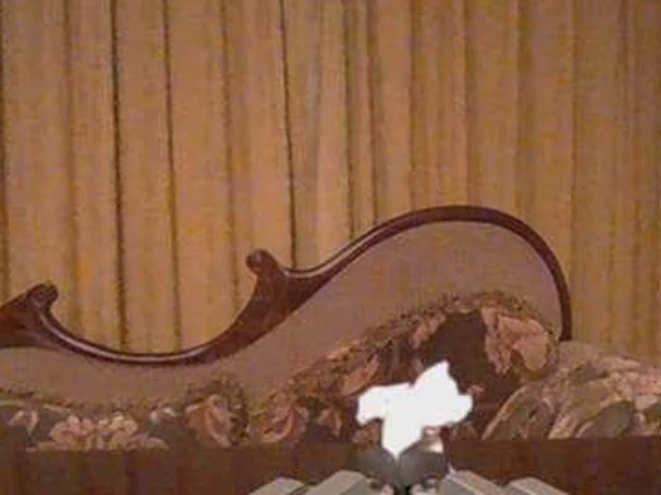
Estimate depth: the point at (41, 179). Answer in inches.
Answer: 91.8 inches.
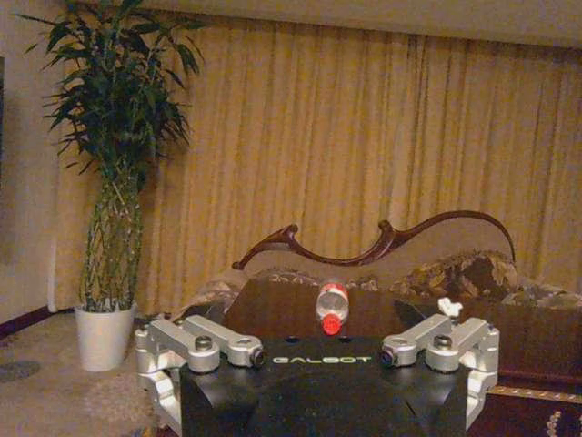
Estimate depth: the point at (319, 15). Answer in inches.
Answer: 94.8 inches.
